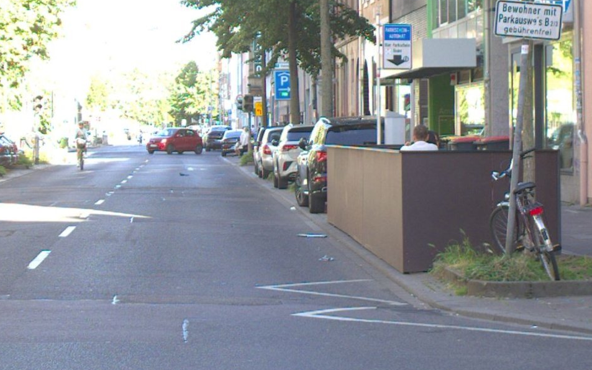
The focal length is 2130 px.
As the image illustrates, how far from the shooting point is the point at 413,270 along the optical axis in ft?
74.3

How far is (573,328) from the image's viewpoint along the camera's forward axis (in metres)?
16.6

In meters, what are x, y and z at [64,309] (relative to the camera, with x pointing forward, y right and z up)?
(18.62, -2.03, -1.08)

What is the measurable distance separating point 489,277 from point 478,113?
31683mm

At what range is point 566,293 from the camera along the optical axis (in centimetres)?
1844

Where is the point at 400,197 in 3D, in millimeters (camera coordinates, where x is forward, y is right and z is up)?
(24410, 1189, -136)

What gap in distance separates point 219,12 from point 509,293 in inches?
1702

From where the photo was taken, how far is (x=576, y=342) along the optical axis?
633 inches

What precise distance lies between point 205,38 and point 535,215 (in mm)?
39855

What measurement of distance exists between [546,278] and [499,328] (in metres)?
1.86

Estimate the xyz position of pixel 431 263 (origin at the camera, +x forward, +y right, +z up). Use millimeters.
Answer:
(21929, 1384, -801)

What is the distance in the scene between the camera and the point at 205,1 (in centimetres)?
6130

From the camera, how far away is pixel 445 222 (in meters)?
21.9

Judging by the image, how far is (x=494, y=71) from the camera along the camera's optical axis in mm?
45375

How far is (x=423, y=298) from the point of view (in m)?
20.5

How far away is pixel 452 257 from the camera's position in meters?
21.9
